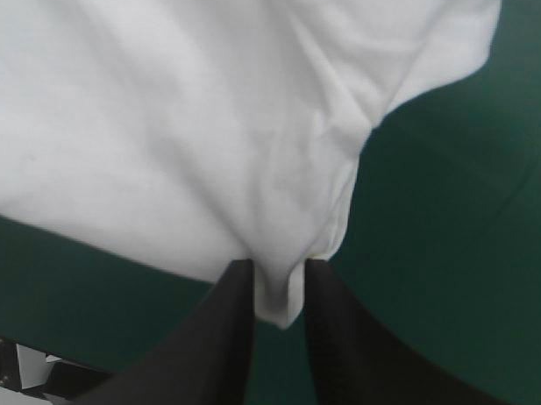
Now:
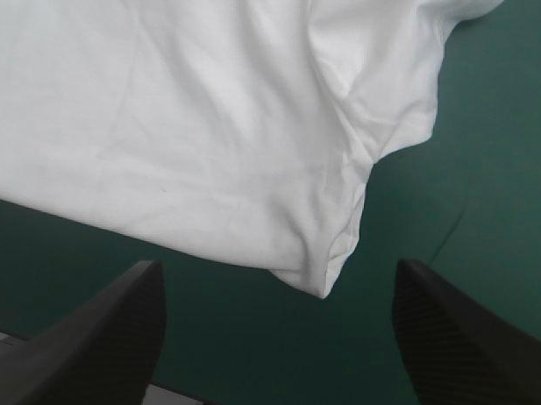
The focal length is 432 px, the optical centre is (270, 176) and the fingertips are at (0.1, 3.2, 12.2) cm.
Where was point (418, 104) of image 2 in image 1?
out of view
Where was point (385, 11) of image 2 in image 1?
out of view
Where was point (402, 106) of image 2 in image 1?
[430, 8]
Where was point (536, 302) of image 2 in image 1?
out of view
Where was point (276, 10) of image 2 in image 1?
out of view
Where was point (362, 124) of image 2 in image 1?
[349, 53]
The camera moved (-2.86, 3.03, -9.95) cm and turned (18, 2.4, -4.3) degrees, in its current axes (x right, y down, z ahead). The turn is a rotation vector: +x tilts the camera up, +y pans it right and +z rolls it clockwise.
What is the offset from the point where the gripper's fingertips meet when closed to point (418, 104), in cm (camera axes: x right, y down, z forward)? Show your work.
Same point in image 1: out of view, so can't triangulate
Depth ≈ 20.8 cm
Right of the camera = (x − centre x) × depth ÷ focal length = (418 − 270) × 20.8 ÷ 432 = 7.1 cm
Down from the camera = (y − centre y) × depth ÷ focal length = (104 − 176) × 20.8 ÷ 432 = -3.5 cm
From the fingertips = (right, down, depth) − fingertips = (7.1, -3.5, 20.8) − (0.1, 3.2, 12.2) = (7.0, -6.7, 8.6) cm
Would closing now pinch that exact spot? no
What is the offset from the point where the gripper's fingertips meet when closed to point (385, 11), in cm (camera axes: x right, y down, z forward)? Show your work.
Same point in image 1: out of view, so can't triangulate
Depth ≈ 20.6 cm
Right of the camera = (x − centre x) × depth ÷ focal length = (385 − 270) × 20.6 ÷ 432 = 5.5 cm
Down from the camera = (y − centre y) × depth ÷ focal length = (11 − 176) × 20.6 ÷ 432 = -7.9 cm
From the fingertips = (right, down, depth) − fingertips = (5.5, -7.9, 20.6) − (0.1, 3.2, 12.2) = (5.4, -11.1, 8.4) cm
Would closing now pinch that exact spot? no
